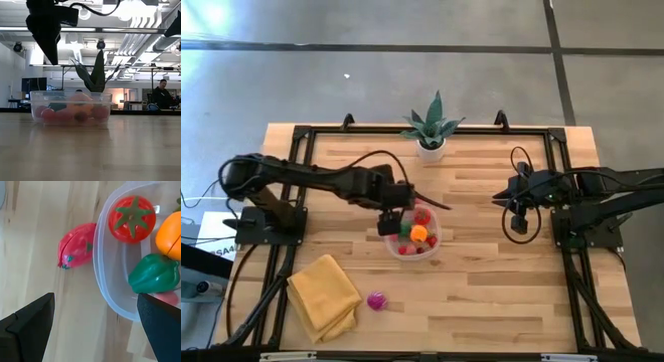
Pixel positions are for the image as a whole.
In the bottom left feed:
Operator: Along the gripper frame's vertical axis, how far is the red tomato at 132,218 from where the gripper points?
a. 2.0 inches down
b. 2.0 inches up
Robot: b.
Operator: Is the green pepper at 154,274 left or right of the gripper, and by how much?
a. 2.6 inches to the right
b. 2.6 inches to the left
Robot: a.
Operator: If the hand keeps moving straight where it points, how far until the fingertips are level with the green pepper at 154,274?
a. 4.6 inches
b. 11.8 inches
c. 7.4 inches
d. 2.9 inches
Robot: d.
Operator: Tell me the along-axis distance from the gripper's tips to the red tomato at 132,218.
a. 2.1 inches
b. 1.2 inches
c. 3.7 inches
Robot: c.
